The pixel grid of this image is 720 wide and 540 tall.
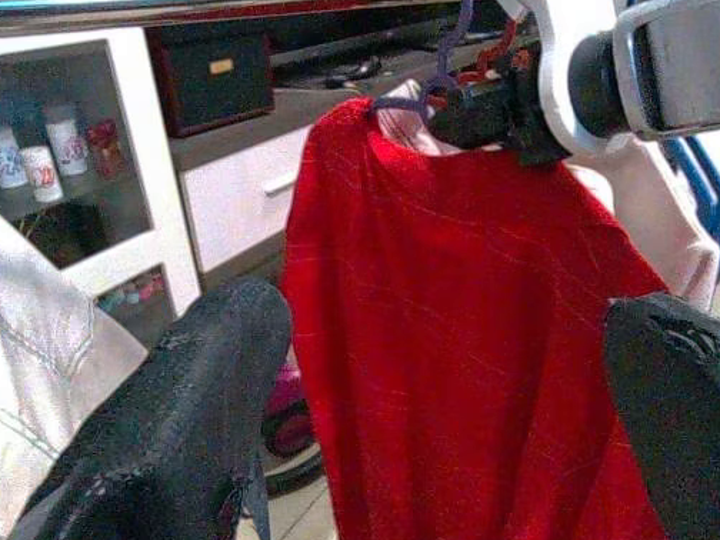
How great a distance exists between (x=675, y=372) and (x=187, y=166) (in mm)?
1011

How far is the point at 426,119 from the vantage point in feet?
1.264

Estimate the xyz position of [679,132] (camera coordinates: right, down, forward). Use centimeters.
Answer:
(13.5, -5.8, 23.6)

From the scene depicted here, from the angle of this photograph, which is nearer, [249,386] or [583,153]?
[249,386]

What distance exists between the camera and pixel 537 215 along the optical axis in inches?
12.94

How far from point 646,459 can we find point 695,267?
0.263 meters

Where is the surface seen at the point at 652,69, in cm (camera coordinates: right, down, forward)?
(12.1, -8.3, 23.2)

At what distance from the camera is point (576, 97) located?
263mm

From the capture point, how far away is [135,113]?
90.5 centimetres

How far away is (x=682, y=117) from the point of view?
0.754ft

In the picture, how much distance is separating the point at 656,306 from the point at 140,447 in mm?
72

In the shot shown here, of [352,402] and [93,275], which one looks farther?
[93,275]

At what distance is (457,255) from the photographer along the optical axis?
14.48 inches

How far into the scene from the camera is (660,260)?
32.2 cm

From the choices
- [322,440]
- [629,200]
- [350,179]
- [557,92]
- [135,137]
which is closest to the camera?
[557,92]

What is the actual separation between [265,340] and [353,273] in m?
0.350

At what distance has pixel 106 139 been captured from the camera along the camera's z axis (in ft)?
3.045

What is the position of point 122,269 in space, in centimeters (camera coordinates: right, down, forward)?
(-38.0, -0.1, 95.6)

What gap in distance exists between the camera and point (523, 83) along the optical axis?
0.960ft

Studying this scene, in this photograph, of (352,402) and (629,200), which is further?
(352,402)

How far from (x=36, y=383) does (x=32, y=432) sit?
35 mm

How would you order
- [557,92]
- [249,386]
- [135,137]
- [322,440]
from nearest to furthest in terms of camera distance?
[249,386] → [557,92] → [322,440] → [135,137]

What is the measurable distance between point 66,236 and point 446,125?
77.2 cm
